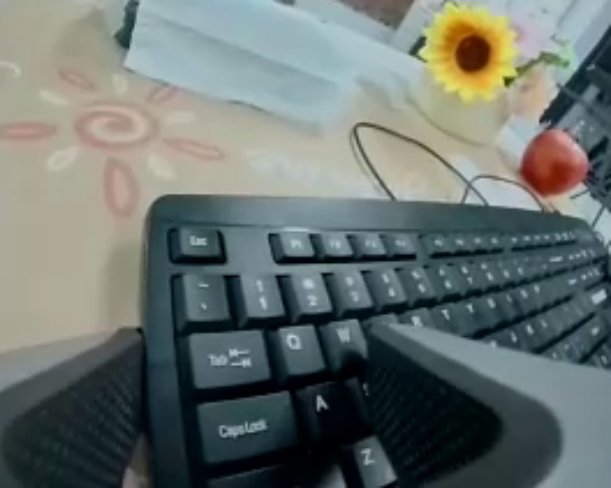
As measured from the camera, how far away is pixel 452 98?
35.5 cm

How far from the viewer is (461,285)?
173 mm

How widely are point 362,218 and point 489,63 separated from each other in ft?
0.787

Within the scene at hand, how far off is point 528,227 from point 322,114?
0.181 m

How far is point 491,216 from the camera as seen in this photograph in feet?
0.753

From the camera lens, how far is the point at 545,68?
32.7cm

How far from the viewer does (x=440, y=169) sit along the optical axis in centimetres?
30.8

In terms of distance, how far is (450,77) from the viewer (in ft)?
0.997

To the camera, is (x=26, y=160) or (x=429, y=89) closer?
(x=26, y=160)

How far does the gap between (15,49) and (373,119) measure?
0.299m

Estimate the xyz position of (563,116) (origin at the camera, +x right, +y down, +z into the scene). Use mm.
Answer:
(2376, -1022, 2693)

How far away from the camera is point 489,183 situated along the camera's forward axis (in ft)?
1.137

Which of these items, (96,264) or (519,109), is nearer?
(96,264)

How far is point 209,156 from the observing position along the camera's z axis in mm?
187

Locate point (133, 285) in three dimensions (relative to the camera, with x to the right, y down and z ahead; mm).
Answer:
(-66, 18, 128)

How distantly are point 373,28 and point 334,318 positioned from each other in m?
3.641
